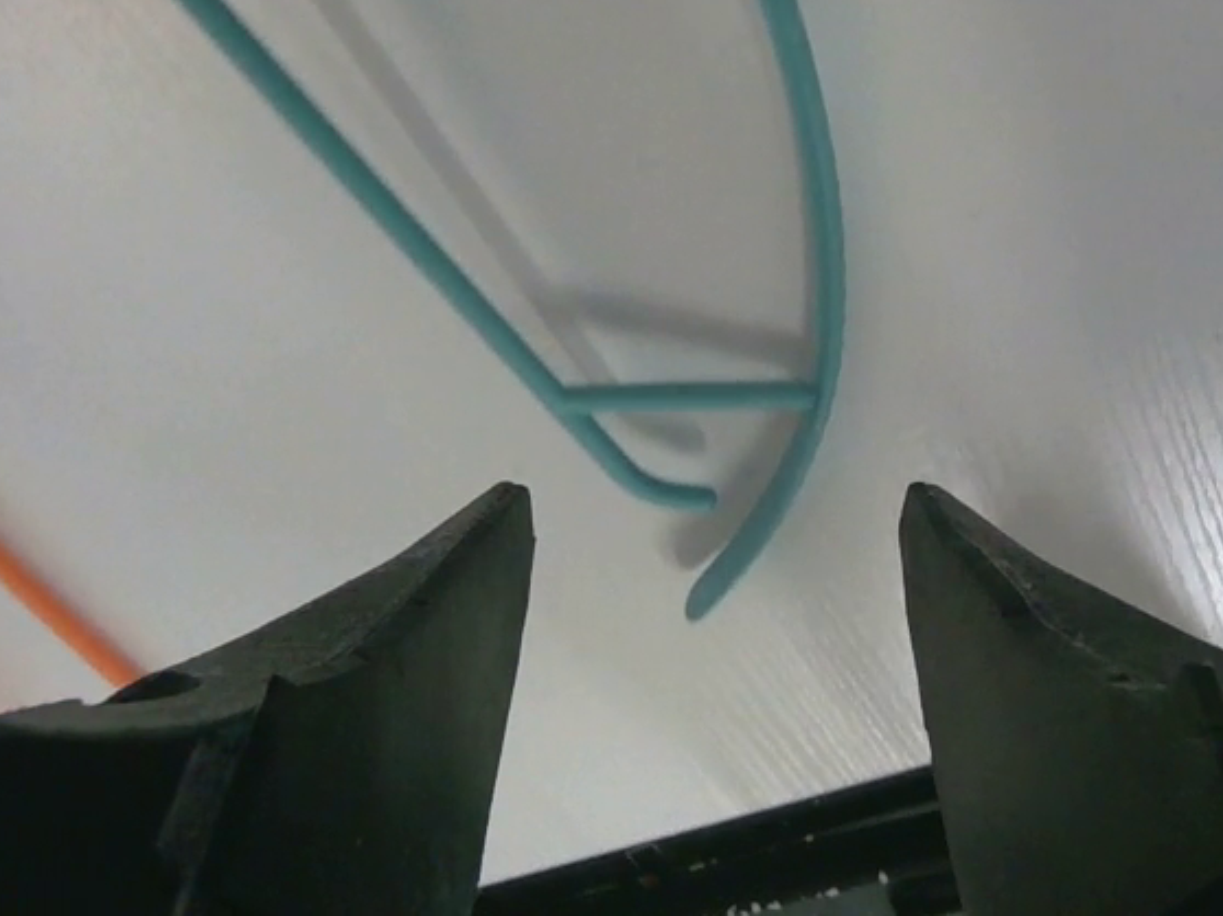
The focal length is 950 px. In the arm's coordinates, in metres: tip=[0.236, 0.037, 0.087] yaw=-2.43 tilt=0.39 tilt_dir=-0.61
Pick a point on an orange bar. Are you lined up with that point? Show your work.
Orange bar: pixel (5, 566)
Spot straight below the gripper: (752, 298)
Gap right in the picture ~ -0.222 m
Gap up in the picture ~ -0.097 m
Picture right, in the arm's axes = (cos(yaw), sin(yaw)) = (cos(-2.43), sin(-2.43)) = (-0.757, -0.653)
Picture up, in the arm's axes = (-sin(yaw), cos(yaw)) = (0.653, -0.757)
Move = gap right * picture right + gap up * picture up = -0.222 * (-0.757, -0.653) + (-0.097) * (0.653, -0.757) = (0.105, 0.218) m
Target = tip + move = (0.236, 0.037) + (0.105, 0.218) = (0.341, 0.255) m
Length of the move = sqrt(0.105**2 + 0.218**2) = 0.242 m
Lined up (within 0.02 m)? 0.242 >= 0.02, so no
